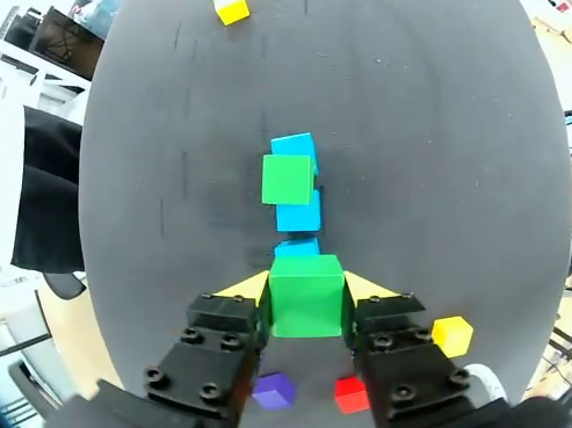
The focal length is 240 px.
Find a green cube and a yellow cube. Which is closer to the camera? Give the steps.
Green cube: pixel (288, 176), depth ≈ 15.0 cm
Yellow cube: pixel (231, 6), depth ≈ 20.0 cm
Comparison: 15.0 < 20.0
Answer: green cube
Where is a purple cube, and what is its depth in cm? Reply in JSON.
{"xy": [275, 391], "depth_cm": 16.7}
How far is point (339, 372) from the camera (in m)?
0.190
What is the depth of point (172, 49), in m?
0.235
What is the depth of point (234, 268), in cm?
20.9
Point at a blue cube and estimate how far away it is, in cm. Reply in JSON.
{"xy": [296, 145], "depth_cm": 18.1}
